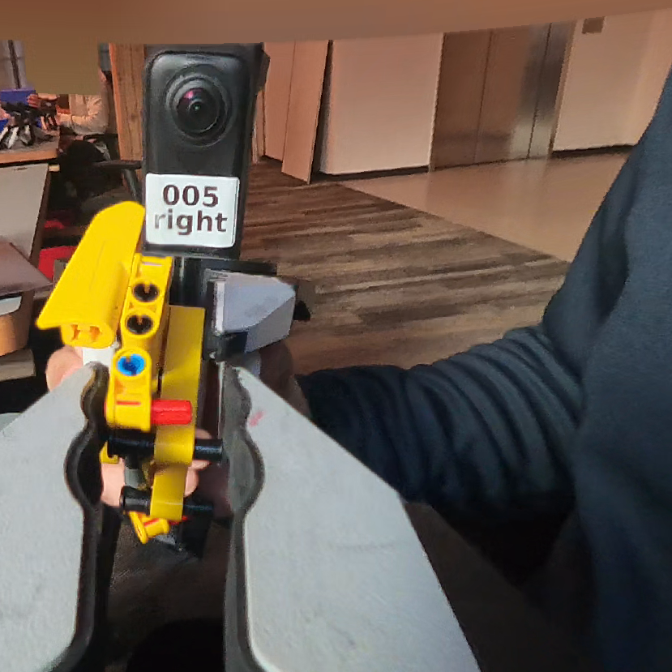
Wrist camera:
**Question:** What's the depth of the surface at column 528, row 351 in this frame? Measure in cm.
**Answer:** 40.6 centimeters

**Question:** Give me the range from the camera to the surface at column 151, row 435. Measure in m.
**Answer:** 0.143 meters

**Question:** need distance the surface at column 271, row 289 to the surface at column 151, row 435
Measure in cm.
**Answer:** 6.4 centimeters

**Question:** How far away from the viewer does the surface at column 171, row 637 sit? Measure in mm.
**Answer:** 370 millimeters

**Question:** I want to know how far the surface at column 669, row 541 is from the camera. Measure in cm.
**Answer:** 21.6 centimeters

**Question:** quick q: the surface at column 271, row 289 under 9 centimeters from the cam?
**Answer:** Nope

